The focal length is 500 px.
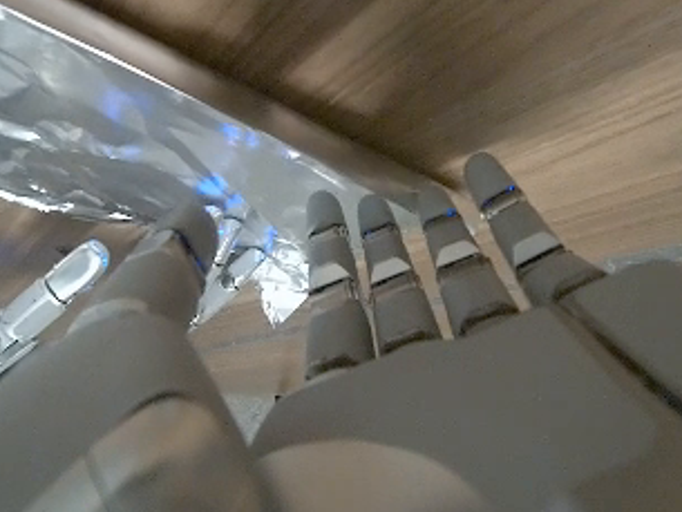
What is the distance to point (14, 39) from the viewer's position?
0.16m

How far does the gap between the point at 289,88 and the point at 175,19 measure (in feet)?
0.15

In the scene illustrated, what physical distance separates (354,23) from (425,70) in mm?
32

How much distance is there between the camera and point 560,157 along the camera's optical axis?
210mm

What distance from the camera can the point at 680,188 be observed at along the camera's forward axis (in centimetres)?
21.7

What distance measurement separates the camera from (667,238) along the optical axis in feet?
0.84

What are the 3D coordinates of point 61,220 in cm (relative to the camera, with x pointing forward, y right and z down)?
(34.3, -19.3, -2.4)

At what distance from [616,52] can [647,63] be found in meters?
0.01

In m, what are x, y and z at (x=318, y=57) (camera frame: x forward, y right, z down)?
(0.177, -0.008, -0.067)

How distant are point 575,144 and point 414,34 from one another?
0.279 ft

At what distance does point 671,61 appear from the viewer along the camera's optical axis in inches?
6.22

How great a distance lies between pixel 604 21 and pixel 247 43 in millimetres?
118

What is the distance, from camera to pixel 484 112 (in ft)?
0.63

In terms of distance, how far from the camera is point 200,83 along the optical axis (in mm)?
172

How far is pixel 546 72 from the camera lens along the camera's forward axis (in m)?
0.17

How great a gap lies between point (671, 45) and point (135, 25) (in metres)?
0.18

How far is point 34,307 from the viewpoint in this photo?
0.871 feet

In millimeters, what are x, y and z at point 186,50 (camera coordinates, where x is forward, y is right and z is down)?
(178, -57, -70)
